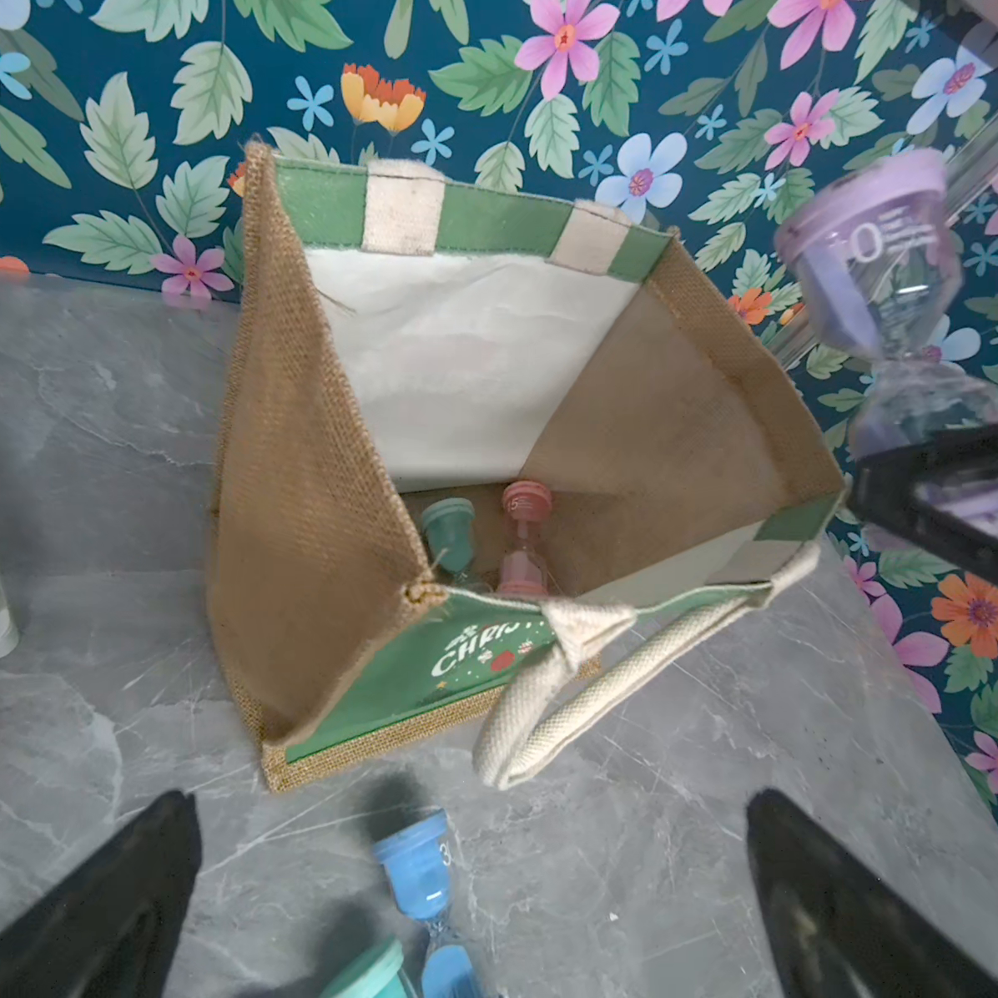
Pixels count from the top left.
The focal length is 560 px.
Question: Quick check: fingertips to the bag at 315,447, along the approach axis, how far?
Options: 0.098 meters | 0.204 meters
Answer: 0.098 meters

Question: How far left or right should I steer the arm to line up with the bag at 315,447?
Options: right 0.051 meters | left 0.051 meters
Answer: left 0.051 meters

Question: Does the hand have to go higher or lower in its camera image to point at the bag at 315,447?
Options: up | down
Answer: up

